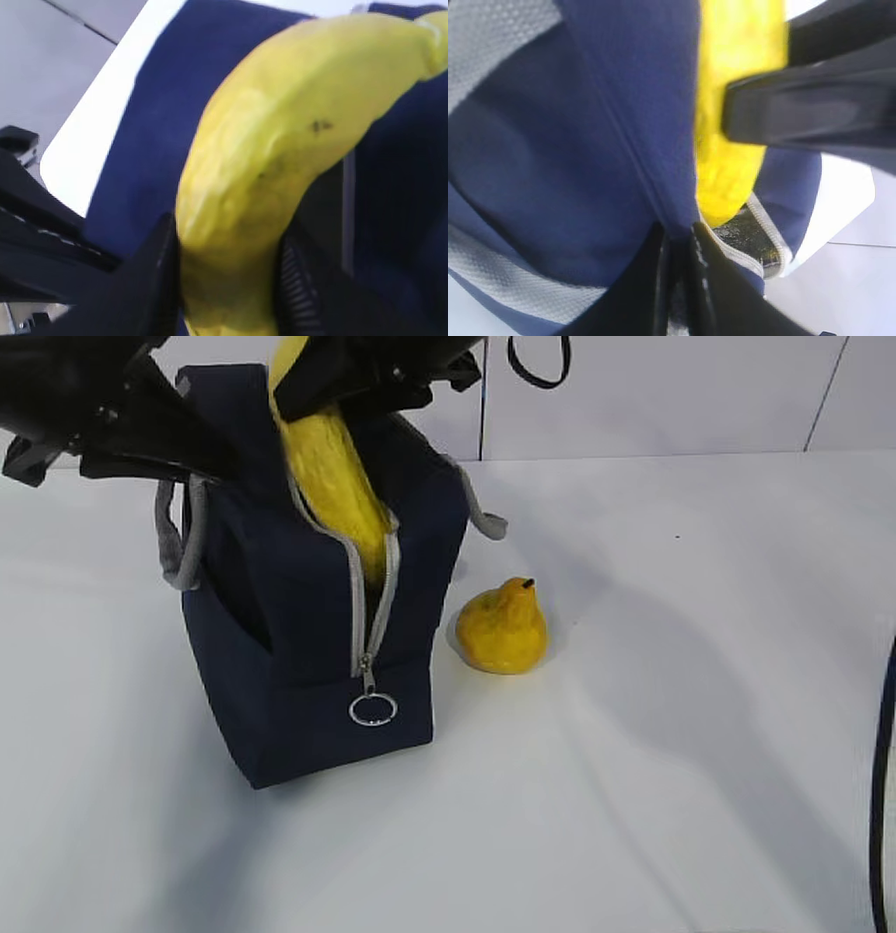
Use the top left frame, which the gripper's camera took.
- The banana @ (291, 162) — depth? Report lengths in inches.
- roughly 3.2 inches
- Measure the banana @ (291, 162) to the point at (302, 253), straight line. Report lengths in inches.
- roughly 0.9 inches
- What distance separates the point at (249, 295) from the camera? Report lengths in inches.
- roughly 3.7 inches
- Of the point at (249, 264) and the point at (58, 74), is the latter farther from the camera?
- yes
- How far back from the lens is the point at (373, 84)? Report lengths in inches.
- roughly 3.3 inches
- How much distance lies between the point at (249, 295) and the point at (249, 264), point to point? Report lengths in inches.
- roughly 0.4 inches
